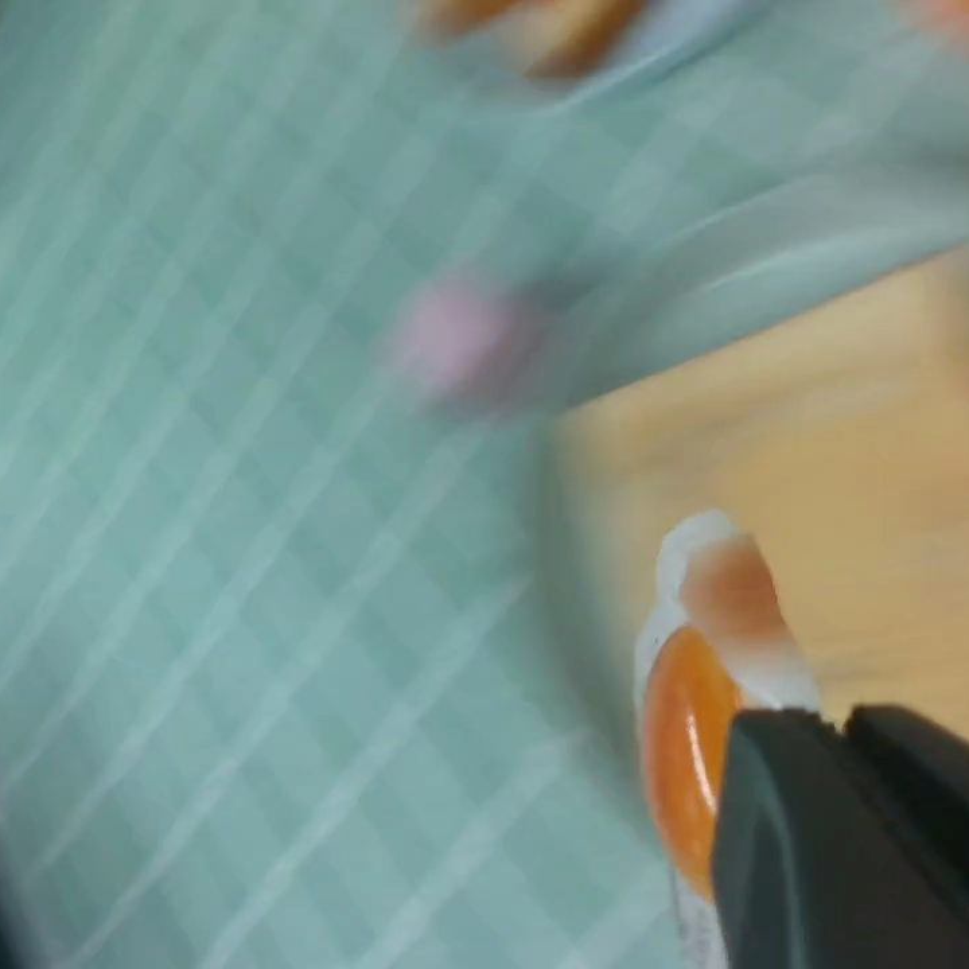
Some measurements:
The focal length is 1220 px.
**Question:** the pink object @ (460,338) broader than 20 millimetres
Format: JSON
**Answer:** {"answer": true}

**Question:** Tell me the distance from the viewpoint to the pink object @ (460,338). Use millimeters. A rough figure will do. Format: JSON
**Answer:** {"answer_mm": 410}

